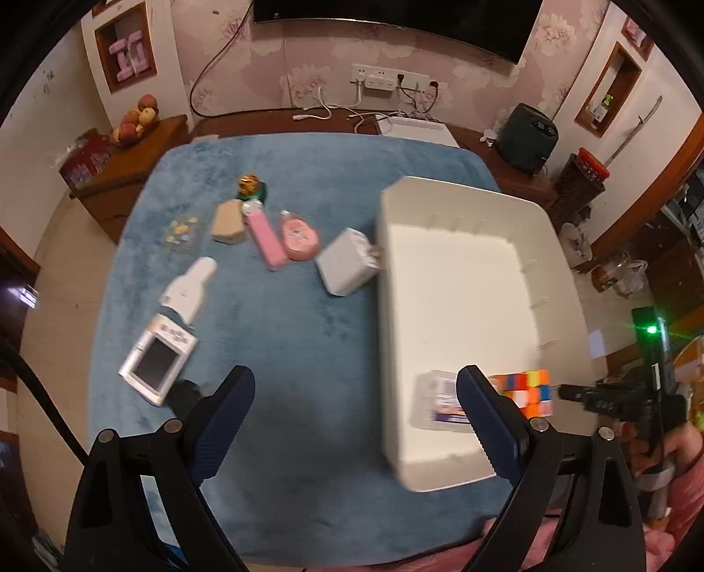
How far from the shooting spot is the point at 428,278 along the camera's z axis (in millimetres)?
332

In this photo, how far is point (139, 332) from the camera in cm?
25.9

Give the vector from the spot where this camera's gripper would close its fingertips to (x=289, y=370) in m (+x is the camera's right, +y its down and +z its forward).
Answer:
(-0.066, 0.045, 0.139)

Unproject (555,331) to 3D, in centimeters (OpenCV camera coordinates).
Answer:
(26.6, 4.9, 28.1)

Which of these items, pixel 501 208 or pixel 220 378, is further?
pixel 501 208

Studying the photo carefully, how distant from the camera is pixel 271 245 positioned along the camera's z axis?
0.309 m

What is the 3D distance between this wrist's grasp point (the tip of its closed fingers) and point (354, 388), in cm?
15.2

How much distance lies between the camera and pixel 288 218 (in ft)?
1.092

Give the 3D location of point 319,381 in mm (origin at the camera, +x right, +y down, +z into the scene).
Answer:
(-34, 90, 269)

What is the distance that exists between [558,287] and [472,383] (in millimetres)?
295

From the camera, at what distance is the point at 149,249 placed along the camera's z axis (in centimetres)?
30.8

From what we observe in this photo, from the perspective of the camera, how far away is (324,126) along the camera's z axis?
94.6 centimetres

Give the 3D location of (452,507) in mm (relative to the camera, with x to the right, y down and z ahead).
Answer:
(112, 237, 217)

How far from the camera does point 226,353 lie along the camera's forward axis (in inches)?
10.52

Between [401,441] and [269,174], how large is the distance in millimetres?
399

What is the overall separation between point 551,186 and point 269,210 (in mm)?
1396

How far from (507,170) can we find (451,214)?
0.983 m

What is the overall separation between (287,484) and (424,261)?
309 mm

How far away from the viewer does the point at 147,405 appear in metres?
0.226

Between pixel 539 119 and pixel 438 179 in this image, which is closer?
pixel 438 179

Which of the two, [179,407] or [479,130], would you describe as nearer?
[179,407]

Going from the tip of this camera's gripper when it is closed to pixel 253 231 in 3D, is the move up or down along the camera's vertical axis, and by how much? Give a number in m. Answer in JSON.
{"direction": "up", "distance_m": 0.113}

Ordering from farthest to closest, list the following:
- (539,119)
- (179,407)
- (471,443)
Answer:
(539,119) → (471,443) → (179,407)

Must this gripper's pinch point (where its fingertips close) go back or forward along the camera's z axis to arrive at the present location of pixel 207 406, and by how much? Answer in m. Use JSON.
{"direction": "back", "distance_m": 0.055}

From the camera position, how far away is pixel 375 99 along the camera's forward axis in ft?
3.225

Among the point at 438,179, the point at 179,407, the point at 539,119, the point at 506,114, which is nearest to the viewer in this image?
the point at 179,407

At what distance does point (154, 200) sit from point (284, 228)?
25.8 cm
